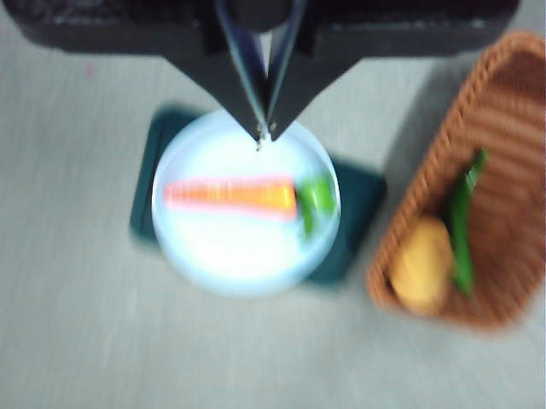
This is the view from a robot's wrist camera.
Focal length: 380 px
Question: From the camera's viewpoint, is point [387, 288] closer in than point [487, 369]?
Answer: yes

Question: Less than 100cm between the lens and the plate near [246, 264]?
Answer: yes

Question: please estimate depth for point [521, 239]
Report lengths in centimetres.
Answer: around 44.9cm

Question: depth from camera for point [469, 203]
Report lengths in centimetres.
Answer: around 44.5cm

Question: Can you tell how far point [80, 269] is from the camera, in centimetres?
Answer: around 46.2cm

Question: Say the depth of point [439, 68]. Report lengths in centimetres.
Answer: around 39.3cm

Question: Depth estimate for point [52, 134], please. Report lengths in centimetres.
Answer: around 39.5cm

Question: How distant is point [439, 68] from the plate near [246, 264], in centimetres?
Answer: around 29.5cm

